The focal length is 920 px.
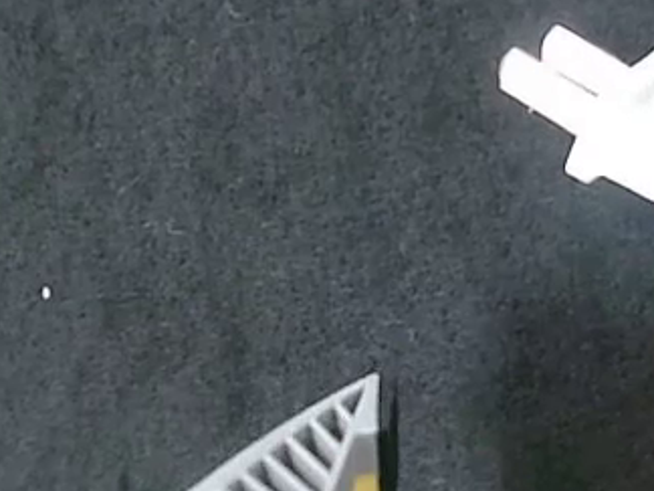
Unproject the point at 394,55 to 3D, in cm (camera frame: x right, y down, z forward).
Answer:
(1.1, -3.2, 15.5)

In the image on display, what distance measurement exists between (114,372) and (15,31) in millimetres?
72

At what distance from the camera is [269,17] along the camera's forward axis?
0.17 meters

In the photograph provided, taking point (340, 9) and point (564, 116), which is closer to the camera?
point (564, 116)

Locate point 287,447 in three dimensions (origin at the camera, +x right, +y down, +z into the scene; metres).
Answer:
(-0.004, 0.023, 0.106)

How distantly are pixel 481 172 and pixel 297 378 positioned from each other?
0.05m

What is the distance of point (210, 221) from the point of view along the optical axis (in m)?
0.17

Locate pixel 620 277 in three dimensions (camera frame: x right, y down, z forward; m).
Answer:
(0.044, 0.005, 0.134)

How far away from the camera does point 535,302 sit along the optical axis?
139 mm

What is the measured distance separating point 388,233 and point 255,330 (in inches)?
1.14

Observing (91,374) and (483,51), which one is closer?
(483,51)

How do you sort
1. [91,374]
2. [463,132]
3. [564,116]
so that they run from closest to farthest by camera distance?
[564,116] < [463,132] < [91,374]

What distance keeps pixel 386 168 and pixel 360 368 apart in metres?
0.03

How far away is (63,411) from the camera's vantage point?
0.571 ft

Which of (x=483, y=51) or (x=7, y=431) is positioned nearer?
(x=483, y=51)

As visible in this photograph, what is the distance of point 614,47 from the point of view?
0.456ft

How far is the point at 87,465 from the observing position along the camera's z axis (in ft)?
0.56

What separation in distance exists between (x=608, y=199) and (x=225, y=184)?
0.07 metres

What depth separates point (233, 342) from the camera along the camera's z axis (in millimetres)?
161

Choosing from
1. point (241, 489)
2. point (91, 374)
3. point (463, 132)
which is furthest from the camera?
point (91, 374)

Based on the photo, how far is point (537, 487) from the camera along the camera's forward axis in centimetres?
13.5

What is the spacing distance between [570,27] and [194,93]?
0.07m

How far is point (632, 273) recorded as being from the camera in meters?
0.13
